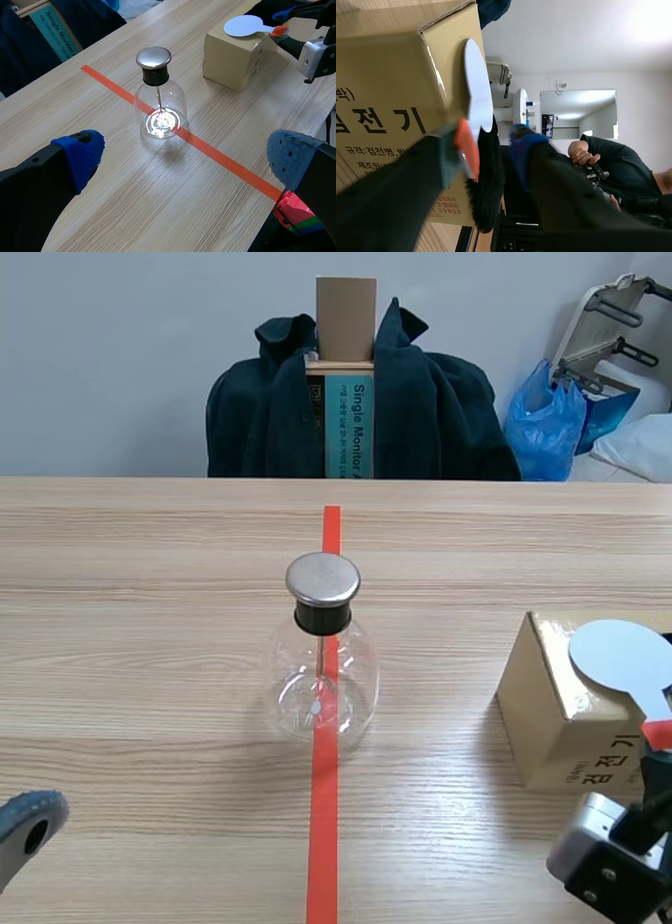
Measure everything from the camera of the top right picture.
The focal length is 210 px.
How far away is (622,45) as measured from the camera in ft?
5.798

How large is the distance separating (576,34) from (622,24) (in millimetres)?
329

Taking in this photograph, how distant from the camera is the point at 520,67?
2290 mm

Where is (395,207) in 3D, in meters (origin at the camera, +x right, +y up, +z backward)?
(-0.033, -0.025, -0.060)

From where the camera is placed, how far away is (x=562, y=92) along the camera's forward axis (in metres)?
2.453

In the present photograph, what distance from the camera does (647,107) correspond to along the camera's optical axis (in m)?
2.229

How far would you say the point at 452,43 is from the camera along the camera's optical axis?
126mm

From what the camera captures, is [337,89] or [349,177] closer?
[337,89]

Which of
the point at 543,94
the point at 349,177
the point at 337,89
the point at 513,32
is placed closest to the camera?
the point at 337,89

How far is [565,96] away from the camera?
8.232 ft

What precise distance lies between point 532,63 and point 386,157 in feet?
7.177

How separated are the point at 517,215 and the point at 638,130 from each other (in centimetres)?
197.9

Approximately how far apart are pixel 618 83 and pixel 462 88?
8.413 feet

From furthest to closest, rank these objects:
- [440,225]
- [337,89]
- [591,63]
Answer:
[591,63]
[440,225]
[337,89]

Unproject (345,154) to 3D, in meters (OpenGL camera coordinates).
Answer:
(-0.125, -0.023, -0.156)

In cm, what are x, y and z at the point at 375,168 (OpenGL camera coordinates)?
(-10.5, -3.4, -16.1)

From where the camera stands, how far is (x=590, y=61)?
2083 millimetres

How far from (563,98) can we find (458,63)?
2531 mm

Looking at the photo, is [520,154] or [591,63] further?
[591,63]

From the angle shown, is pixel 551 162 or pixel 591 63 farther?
pixel 591 63

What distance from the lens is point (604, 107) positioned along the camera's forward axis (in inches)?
100.61

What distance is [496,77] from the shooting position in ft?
8.017
